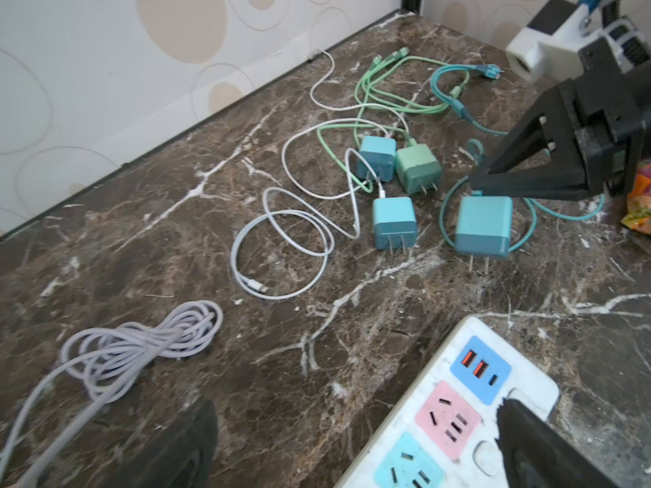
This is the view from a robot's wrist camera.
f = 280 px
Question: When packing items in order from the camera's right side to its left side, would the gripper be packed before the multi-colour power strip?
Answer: no

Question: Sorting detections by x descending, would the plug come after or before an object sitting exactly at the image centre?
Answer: before

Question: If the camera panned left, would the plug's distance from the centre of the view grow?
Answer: yes

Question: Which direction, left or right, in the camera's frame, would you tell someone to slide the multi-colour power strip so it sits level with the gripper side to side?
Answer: left

